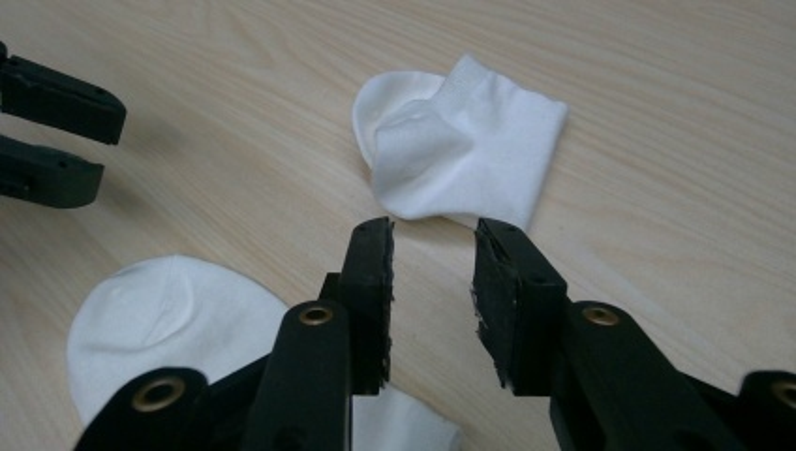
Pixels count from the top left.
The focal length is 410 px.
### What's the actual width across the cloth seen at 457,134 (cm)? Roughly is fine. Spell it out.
Nine centimetres.

